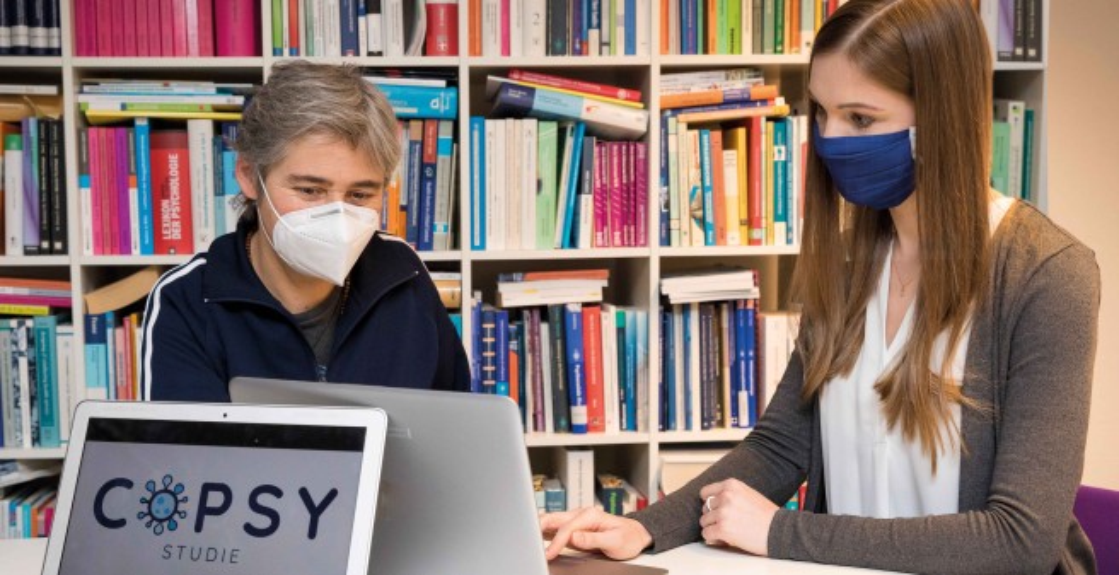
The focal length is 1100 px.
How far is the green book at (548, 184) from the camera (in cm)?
273.8
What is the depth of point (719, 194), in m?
2.777
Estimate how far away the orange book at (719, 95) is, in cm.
276.4
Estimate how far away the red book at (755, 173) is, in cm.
278.5
